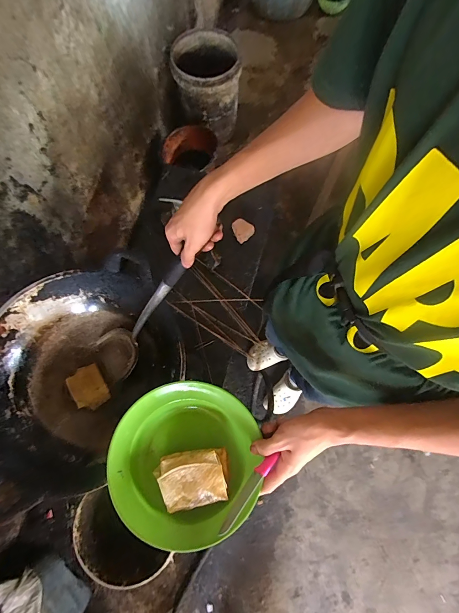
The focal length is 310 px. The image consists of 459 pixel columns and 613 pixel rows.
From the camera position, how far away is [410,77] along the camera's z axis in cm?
21.0

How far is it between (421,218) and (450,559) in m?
1.686

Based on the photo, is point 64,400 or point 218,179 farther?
point 64,400

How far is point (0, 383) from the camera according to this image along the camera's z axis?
2.281 ft

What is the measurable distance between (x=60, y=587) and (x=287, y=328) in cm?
141.9

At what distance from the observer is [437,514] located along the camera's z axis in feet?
4.244

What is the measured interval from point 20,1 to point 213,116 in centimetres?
113.7

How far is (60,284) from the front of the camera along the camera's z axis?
2.376 ft

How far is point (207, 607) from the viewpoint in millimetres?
1203

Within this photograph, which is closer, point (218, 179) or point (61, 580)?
point (218, 179)

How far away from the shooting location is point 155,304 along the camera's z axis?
59.6 cm

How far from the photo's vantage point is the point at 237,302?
969mm

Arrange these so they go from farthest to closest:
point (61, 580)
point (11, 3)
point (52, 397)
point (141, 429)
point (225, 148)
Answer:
point (225, 148)
point (61, 580)
point (11, 3)
point (52, 397)
point (141, 429)

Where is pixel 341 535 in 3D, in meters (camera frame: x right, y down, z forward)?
(0.476, 0.973, 1.281)

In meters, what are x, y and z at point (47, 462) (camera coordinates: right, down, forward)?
(-0.375, 0.322, 0.638)

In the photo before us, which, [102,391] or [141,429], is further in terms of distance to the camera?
[102,391]

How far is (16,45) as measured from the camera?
859mm

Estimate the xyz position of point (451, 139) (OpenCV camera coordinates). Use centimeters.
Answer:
(13.2, -9.8, 19.1)

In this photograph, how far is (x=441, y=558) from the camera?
1245 mm

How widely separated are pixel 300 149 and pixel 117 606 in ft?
5.890

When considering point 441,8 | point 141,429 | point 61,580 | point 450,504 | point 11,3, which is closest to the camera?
point 441,8

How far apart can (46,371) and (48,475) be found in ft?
0.801

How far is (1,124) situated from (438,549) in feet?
6.971
